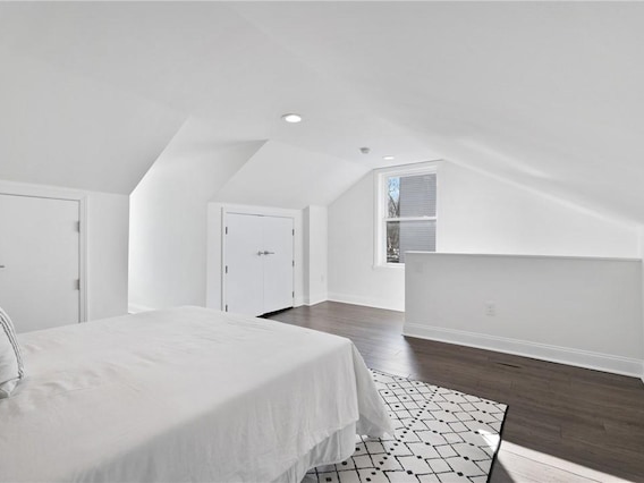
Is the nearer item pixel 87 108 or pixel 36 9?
pixel 36 9

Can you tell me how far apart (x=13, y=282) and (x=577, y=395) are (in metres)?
4.47

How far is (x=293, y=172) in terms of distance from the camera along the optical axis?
4581 millimetres

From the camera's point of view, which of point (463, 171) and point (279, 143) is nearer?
point (279, 143)

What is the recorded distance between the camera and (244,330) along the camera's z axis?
1960 millimetres

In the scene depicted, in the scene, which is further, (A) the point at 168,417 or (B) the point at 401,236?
(B) the point at 401,236

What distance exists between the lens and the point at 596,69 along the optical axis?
60 cm

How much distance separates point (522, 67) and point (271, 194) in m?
4.28

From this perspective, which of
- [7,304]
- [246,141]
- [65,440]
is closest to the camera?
[65,440]

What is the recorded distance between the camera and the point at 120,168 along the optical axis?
321cm

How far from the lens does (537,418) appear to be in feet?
7.07

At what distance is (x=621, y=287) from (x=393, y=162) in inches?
123

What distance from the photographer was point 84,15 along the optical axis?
1.60m

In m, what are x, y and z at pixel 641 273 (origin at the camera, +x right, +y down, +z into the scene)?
(2.71, 0.27, 2.77)

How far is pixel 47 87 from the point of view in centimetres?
224

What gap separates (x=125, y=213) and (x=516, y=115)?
3622 mm

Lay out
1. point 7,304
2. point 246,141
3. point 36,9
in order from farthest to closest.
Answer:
point 246,141, point 7,304, point 36,9

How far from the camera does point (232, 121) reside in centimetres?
312

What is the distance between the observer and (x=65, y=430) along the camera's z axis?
100cm

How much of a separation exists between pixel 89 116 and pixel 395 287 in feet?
14.2

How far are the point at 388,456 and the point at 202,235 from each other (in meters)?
3.46

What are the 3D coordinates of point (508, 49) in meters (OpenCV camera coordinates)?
(0.40, -0.41, 0.70)

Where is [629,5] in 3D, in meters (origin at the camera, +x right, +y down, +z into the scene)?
(0.40, -0.30, 0.42)
